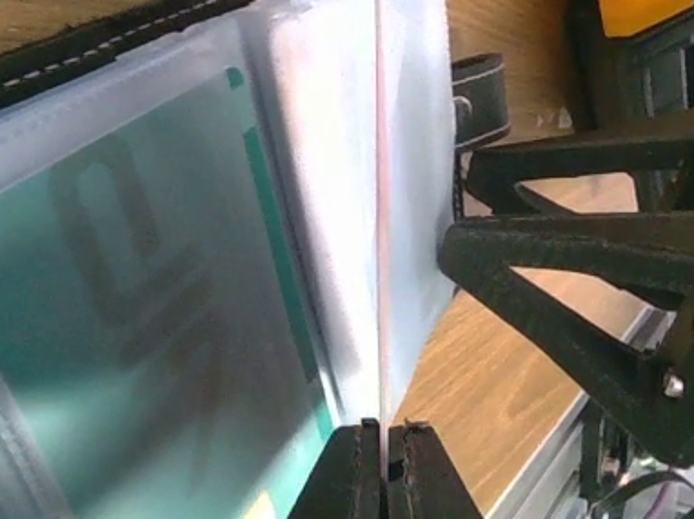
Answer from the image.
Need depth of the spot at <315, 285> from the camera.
13.6 cm
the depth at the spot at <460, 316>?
22.2 cm
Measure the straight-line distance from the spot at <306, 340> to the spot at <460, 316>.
9.7 cm
